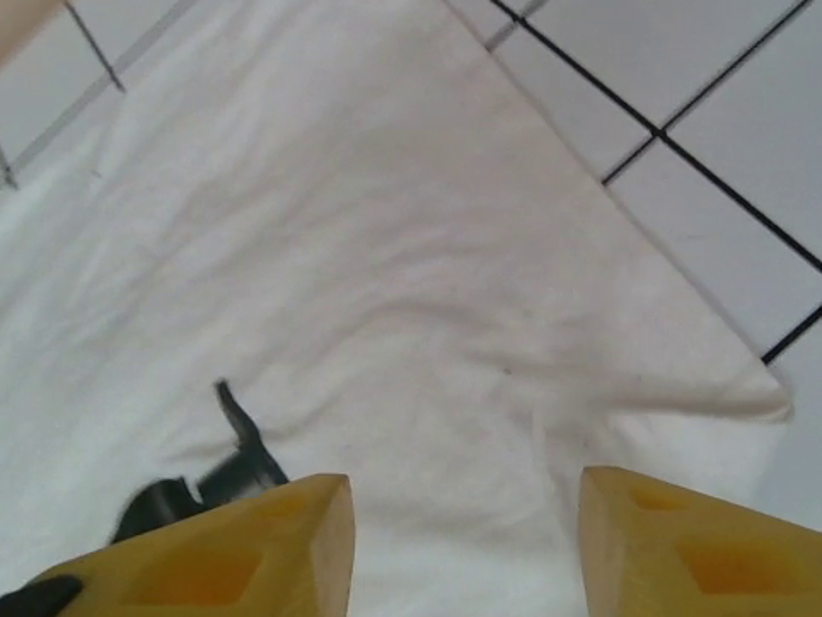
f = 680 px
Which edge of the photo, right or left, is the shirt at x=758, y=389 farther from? Left
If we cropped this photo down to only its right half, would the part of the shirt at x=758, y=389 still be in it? Yes
